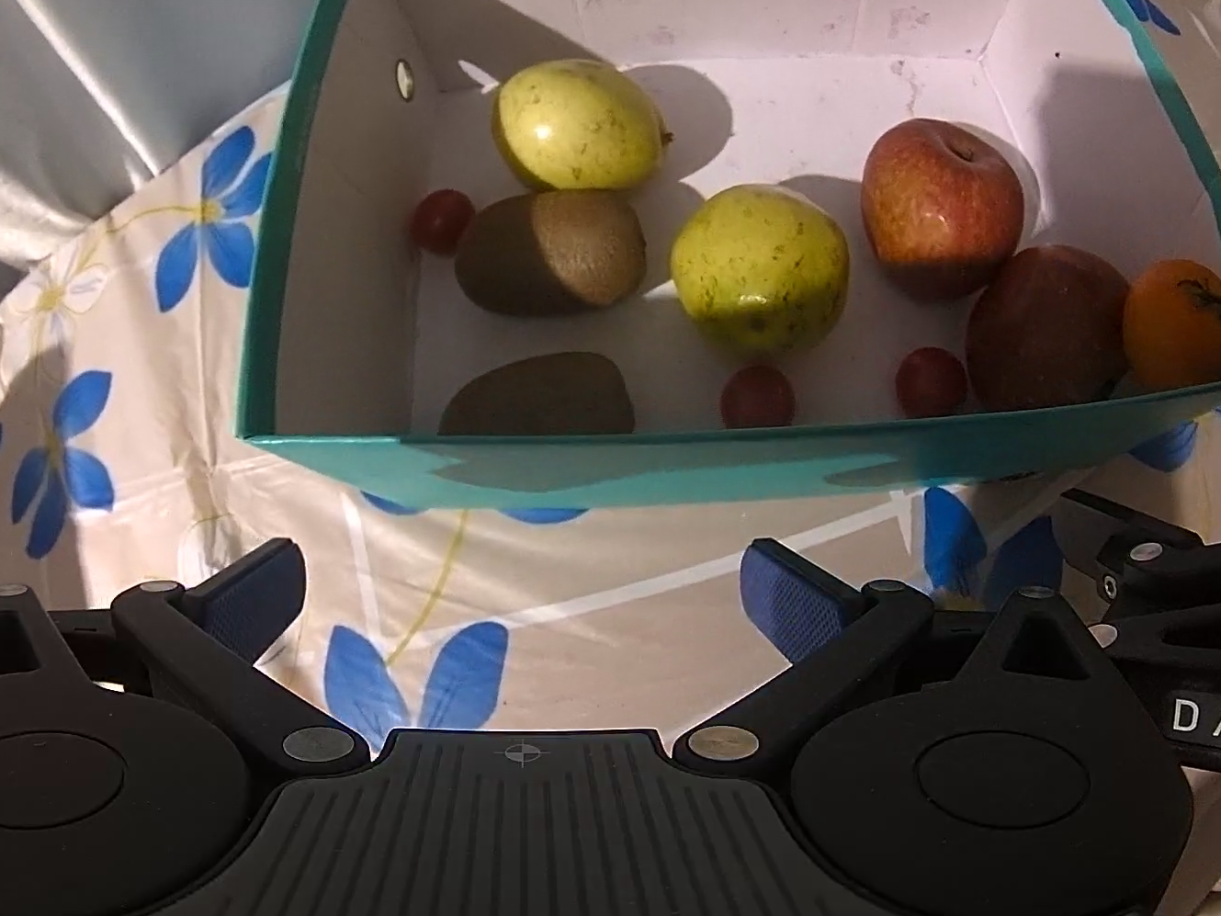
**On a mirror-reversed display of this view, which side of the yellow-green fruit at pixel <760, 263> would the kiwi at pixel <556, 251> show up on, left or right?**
Right.

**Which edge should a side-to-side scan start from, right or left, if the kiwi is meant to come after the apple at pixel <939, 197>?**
Right.

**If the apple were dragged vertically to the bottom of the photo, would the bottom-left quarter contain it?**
No.

